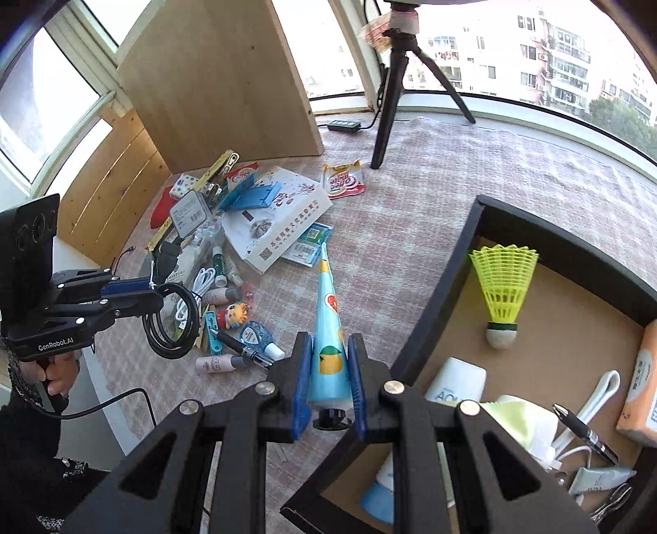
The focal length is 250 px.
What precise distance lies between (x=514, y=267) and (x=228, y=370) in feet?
0.943

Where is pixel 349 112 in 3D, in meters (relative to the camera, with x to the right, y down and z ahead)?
(0.037, -0.301, 0.404)

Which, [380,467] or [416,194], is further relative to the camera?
[416,194]

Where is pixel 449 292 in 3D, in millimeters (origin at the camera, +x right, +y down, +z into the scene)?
(89, 14, 172)

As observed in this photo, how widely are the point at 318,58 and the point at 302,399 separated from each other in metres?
0.510

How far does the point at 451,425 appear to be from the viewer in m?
0.062

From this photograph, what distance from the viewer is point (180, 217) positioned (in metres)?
0.378

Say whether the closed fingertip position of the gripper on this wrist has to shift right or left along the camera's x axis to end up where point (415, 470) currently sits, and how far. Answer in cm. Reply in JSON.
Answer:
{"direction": "right", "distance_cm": 2.0}

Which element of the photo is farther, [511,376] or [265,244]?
[265,244]

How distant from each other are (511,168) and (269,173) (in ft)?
1.082

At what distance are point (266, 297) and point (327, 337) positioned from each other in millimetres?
179

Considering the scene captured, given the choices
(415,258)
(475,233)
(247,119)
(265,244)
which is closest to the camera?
(475,233)

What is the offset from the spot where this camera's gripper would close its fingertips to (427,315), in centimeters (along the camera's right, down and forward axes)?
(6.8, -0.7, 3.9)

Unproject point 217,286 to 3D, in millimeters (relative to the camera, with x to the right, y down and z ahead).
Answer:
(-143, 16, 302)

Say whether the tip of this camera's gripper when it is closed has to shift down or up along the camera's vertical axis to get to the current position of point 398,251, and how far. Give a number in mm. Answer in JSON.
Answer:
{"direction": "up", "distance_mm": 59}

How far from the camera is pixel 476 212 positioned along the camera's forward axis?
0.614 ft

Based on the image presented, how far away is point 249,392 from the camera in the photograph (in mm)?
75

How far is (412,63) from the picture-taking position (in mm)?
291

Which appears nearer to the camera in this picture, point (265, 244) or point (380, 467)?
point (380, 467)

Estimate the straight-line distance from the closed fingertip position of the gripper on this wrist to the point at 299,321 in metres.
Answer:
0.130

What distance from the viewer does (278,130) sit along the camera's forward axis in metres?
0.357

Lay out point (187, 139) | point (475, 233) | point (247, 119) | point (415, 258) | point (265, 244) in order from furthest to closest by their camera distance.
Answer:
1. point (187, 139)
2. point (247, 119)
3. point (265, 244)
4. point (415, 258)
5. point (475, 233)

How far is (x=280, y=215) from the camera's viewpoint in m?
0.267

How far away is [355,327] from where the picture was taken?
231 millimetres

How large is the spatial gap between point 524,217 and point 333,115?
394 millimetres

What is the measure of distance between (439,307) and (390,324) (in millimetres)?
62

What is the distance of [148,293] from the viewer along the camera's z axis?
15.3cm
